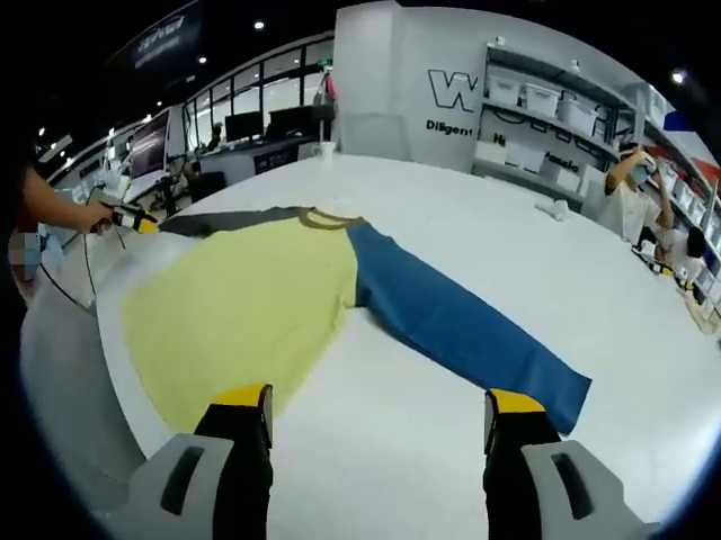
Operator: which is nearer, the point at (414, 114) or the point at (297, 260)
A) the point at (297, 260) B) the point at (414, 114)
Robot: A)
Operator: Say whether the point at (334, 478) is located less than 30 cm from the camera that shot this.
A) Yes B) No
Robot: A)
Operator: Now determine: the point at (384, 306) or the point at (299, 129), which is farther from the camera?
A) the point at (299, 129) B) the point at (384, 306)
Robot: A)
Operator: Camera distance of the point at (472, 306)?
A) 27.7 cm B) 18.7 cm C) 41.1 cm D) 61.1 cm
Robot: A)
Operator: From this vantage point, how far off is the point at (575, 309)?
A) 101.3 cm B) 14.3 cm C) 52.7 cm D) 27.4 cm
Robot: D)
